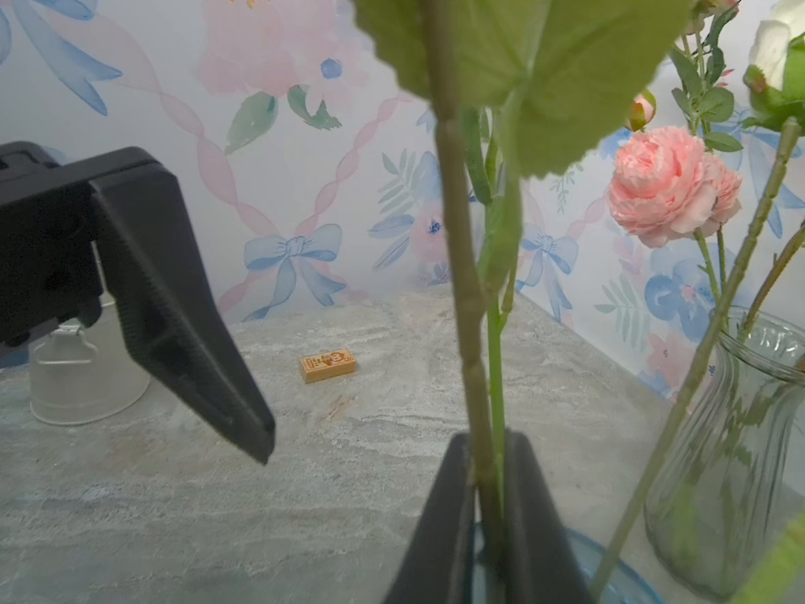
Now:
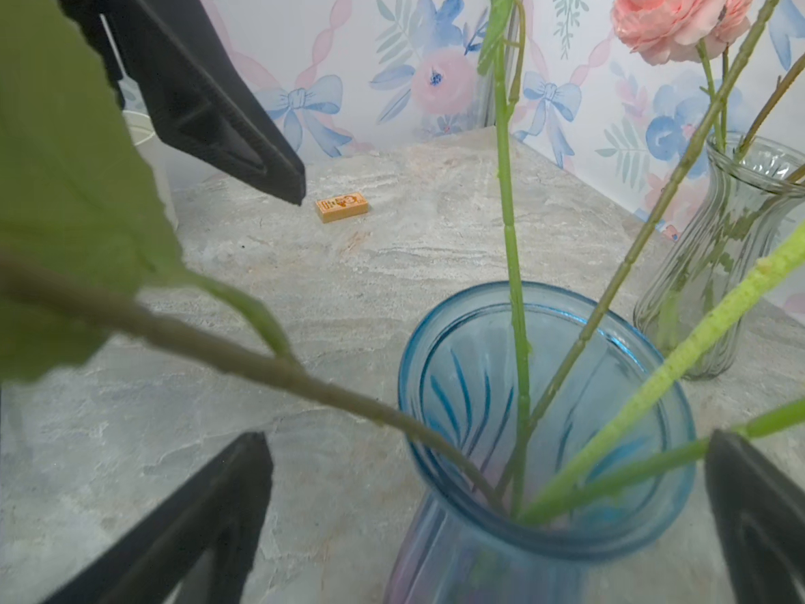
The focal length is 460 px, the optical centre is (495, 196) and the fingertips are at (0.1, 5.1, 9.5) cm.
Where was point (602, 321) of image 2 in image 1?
[613, 576]
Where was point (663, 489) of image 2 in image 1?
out of view
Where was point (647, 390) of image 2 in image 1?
out of view
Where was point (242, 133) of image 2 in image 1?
[211, 378]
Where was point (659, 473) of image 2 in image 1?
out of view
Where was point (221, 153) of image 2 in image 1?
[189, 389]
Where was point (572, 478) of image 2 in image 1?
out of view
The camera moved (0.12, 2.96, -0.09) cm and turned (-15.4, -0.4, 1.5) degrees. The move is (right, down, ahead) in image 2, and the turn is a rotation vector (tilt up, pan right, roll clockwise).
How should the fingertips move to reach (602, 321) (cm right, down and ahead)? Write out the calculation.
Match in image 1: (613, 576)
Lens distortion: small, but non-square pixels can throw off triangulation
Estimated depth: about 20.0 cm
Right of the camera: about 4.7 cm
Down from the camera: about 5.1 cm
From the fingertips = (right, down, depth) - fingertips = (4.7, 5.1, 20.0) - (0.1, 5.1, 9.5) = (4.6, 0.0, 10.5) cm
Between the fingers? no
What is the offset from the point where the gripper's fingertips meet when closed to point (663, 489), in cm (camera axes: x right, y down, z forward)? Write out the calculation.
Match in image 1: out of view, so can't triangulate
Estimated depth: about 14.2 cm
Right of the camera: about 5.2 cm
Down from the camera: about 8.5 cm
From the fingertips = (right, down, depth) - fingertips = (5.2, 8.5, 14.2) - (0.1, 5.1, 9.5) = (5.1, 3.4, 4.7) cm
Between the fingers? no
